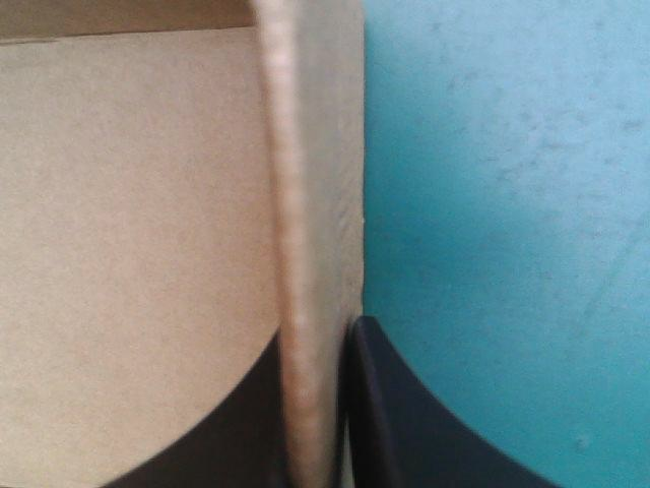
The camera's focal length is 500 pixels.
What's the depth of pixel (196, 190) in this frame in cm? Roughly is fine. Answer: 17 cm
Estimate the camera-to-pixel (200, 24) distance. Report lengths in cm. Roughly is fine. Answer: 15 cm
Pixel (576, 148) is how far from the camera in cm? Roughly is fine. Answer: 14 cm
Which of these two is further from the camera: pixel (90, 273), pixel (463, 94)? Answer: Pixel (90, 273)
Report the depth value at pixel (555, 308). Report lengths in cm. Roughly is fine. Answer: 16 cm
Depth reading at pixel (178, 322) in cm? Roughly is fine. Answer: 18 cm
